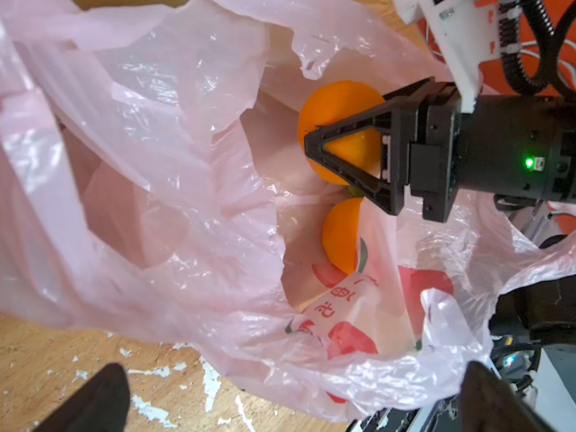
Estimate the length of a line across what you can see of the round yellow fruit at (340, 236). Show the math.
Actual size ≈ 6.2 cm
Edges: (338, 267), (344, 201)
Size in the image = √((344 - 338)² + (267 - 201)²) = 66 px
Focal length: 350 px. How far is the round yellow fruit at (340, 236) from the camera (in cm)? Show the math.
Depth = focal length · actual size / size in the image = 350 · 6.2 / 66 = 32.9 cm
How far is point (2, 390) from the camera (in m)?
0.218
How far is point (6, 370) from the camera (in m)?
0.221
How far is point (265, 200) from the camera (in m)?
0.222
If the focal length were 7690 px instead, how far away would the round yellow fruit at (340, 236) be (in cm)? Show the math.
Depth = focal length · actual size / size in the image = 7690 · 6.2 / 66 = 722.4 cm
